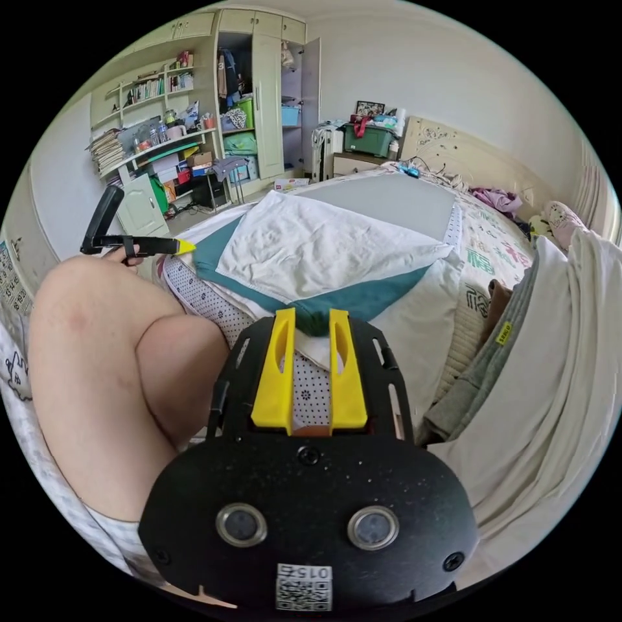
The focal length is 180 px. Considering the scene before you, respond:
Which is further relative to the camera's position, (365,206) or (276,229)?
(365,206)

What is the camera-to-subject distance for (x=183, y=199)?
1.60 meters

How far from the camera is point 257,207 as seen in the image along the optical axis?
1.270ft

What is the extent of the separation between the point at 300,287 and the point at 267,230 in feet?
0.55

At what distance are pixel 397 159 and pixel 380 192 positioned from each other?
144.0 cm

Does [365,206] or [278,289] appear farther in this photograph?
[365,206]

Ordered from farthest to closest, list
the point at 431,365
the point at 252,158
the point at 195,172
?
the point at 252,158, the point at 195,172, the point at 431,365

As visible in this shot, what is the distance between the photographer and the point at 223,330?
0.20 metres

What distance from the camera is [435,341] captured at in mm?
205

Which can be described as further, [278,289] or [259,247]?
[259,247]

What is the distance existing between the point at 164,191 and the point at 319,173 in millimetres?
1617

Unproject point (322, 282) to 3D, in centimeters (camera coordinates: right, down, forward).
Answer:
(1.7, -4.1, 24.1)

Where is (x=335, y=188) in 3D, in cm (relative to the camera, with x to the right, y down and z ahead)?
(9.3, -45.0, 56.9)

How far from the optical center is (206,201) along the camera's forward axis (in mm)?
1544

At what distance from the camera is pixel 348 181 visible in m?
0.67

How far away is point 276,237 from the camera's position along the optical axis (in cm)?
30.8

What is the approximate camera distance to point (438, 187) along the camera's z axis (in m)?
0.89

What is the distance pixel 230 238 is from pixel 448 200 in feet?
3.39

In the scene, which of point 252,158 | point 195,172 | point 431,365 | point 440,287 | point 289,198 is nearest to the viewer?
point 431,365

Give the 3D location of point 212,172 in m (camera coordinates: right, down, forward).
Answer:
(-0.801, -1.157, 1.101)

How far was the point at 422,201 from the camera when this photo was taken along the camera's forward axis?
569 millimetres

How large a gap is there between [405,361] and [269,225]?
13.11 inches

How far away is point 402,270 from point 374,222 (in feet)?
0.47
